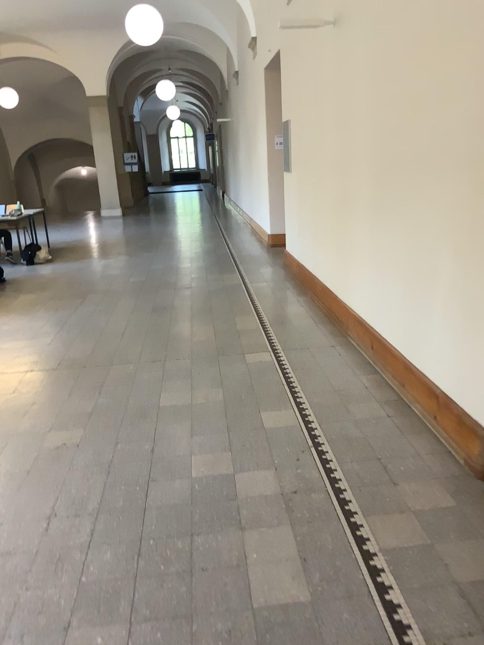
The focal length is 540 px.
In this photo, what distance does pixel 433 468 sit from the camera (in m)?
2.46

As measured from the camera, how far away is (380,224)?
3514mm

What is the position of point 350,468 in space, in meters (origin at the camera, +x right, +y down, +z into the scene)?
(0.51, 0.72, 2.51)

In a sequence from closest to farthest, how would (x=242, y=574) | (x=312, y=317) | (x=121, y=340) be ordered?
1. (x=242, y=574)
2. (x=121, y=340)
3. (x=312, y=317)

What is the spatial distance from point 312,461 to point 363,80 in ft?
8.43

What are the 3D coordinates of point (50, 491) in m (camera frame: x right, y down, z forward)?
(-0.87, 0.80, 2.45)

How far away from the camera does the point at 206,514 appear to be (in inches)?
88.5

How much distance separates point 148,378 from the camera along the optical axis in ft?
12.1

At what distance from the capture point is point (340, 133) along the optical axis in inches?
168

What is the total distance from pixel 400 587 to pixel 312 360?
7.05 feet

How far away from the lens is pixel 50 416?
3.19 meters

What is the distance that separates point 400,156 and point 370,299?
3.70 feet

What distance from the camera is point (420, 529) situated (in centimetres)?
208

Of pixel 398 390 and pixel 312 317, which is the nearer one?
pixel 398 390

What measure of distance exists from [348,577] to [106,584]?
33.4 inches

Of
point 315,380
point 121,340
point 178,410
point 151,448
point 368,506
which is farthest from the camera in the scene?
point 121,340

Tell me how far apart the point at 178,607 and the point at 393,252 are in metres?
2.36

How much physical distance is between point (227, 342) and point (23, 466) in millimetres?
1964

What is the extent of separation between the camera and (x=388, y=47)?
3.10 m

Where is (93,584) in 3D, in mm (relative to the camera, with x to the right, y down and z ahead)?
(-521, 951, 1897)

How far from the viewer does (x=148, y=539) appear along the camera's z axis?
6.93 ft

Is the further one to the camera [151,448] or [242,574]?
[151,448]

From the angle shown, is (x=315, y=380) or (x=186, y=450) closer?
(x=186, y=450)
